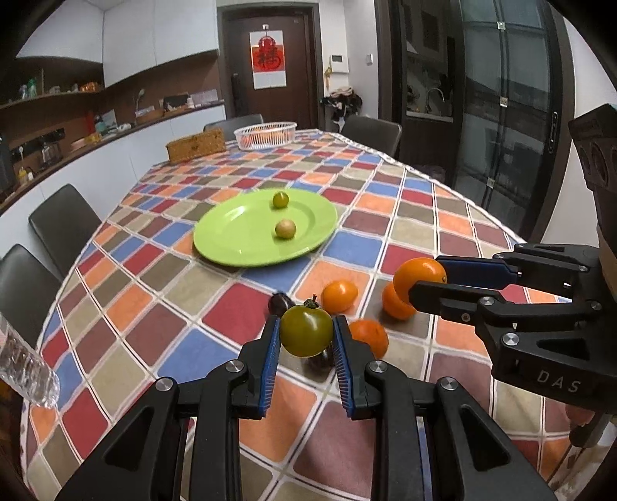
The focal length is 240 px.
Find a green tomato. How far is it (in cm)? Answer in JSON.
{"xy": [307, 329], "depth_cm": 11.1}
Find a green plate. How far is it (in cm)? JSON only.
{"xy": [234, 234], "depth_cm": 35.1}
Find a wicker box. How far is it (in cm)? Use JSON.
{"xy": [187, 148], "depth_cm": 81.8}
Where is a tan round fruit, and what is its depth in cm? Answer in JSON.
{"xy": [285, 227], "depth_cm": 31.8}
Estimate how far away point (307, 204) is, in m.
0.392
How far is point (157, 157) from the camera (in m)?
1.585
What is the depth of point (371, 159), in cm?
65.2
